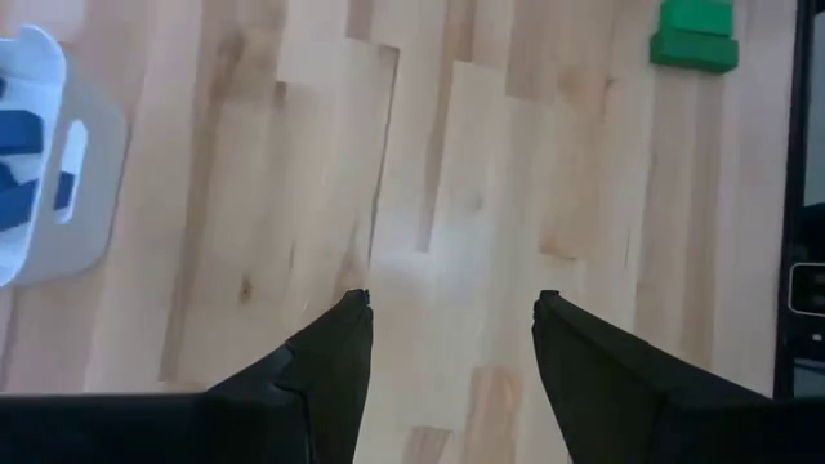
Question: Across the image, toward the dark blue block @ <21, 123>, which way does the green block @ <691, 50> need to go? Left or right?
(A) right (B) left
Answer: B

Question: To place the green block @ <691, 50> at the dark blue block @ <21, 123>, would a person move it down or up in the picture?
(A) up (B) down
Answer: B

Question: Is it true that advancing the gripper 54cm would make its fingertips overshoot the green block @ <691, 50>?
(A) No (B) Yes
Answer: B

